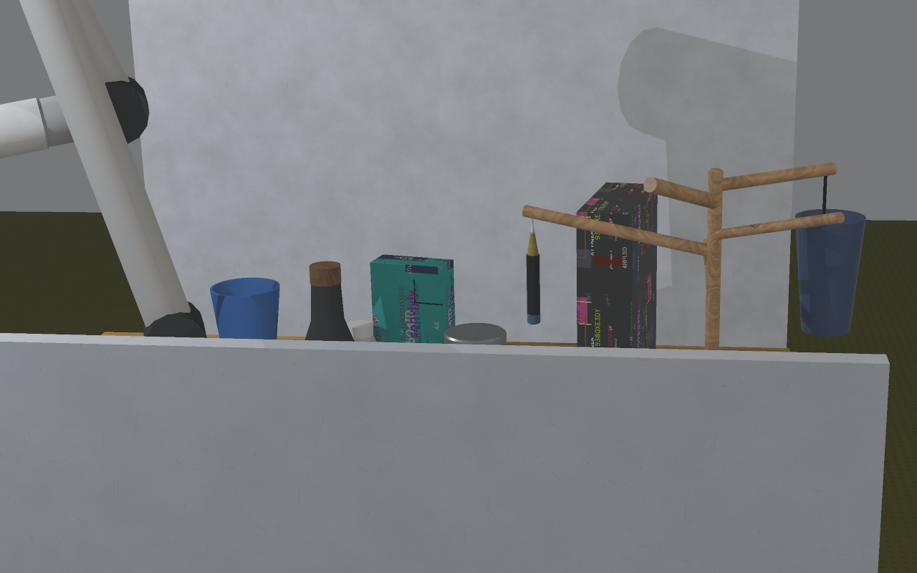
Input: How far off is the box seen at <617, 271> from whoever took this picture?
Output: 5.4 ft
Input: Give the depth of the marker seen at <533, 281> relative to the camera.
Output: 4.7 ft
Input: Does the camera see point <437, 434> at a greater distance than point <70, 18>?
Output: No
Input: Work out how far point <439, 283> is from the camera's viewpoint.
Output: 5.4 ft
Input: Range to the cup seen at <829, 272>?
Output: 4.6 ft
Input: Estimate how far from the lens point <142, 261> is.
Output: 4.7 ft
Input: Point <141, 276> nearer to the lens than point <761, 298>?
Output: Yes
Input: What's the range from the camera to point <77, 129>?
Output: 4.6 ft
